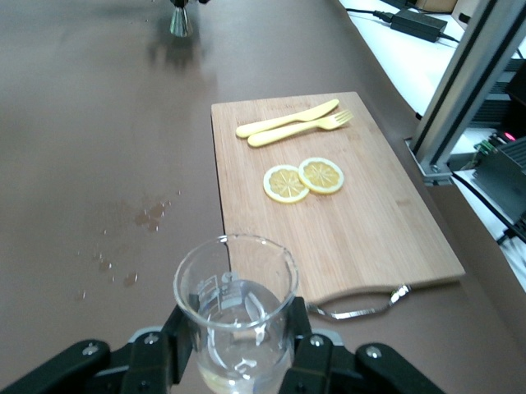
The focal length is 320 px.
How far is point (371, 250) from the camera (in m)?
0.336
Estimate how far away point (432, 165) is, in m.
0.425
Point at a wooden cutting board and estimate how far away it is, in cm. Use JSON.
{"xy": [371, 237], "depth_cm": 34.6}
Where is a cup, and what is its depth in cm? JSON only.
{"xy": [236, 282], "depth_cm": 17.0}
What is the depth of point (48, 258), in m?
0.345
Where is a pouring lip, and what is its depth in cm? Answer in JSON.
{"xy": [189, 311], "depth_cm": 12.6}
